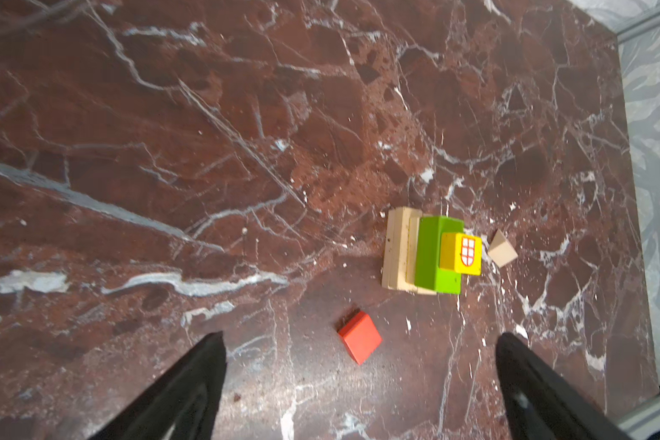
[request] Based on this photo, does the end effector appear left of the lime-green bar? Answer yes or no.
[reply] yes
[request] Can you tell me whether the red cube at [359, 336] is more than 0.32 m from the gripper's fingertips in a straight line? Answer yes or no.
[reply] no
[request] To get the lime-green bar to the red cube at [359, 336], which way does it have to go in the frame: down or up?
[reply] down
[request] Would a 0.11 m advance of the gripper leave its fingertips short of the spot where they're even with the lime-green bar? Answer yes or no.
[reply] yes
